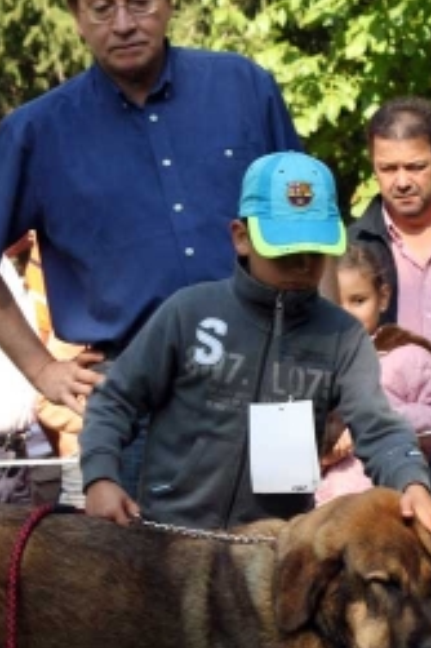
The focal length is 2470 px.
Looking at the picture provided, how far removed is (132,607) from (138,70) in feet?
4.64

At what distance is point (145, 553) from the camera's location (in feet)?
20.2

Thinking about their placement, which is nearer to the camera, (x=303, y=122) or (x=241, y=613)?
(x=241, y=613)

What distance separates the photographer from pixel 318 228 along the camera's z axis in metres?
6.05

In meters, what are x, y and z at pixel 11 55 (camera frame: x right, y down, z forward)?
(-1.81, -2.39, 22.07)

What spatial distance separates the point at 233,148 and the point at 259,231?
0.56m

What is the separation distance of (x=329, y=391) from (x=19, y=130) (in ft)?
3.57

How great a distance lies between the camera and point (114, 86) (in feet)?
21.5

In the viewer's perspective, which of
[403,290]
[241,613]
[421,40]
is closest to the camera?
[241,613]

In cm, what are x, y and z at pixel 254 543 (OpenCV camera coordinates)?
(10, 54, 612)

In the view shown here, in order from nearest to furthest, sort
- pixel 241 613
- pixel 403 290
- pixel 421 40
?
pixel 241 613, pixel 403 290, pixel 421 40

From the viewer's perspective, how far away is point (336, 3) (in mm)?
19223

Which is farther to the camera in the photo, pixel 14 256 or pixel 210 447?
pixel 14 256

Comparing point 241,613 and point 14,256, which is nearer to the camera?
point 241,613

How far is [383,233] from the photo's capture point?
367 inches

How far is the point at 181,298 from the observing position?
623 cm

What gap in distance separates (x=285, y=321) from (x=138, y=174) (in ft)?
1.86

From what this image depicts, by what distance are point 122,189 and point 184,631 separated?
1178 mm

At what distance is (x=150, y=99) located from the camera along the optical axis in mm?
6540

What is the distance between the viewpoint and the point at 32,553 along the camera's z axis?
609 cm

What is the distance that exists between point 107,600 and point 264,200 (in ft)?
3.46

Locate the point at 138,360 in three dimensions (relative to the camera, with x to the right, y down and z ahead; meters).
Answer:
(-0.19, 0.09, 6.21)

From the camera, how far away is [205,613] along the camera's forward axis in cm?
608
